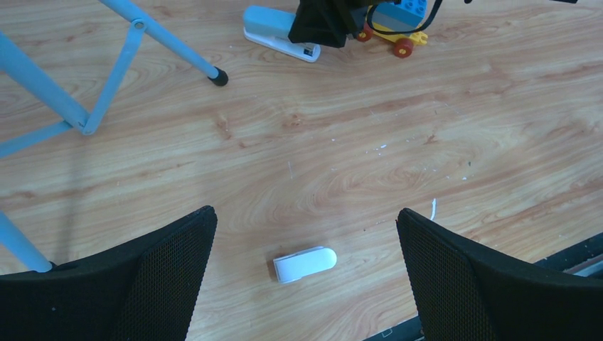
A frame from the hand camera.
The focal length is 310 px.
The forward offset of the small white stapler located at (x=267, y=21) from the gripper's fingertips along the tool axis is 11.9 in.
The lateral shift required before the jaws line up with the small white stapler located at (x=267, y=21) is 2.1 in to the left.
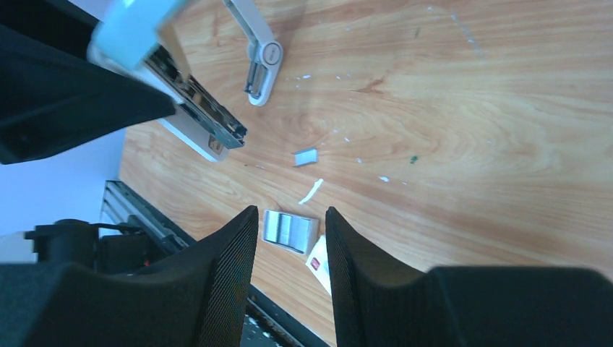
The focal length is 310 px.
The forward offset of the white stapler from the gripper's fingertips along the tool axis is 1.9 in.
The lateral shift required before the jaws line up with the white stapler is 2.9 in to the left.
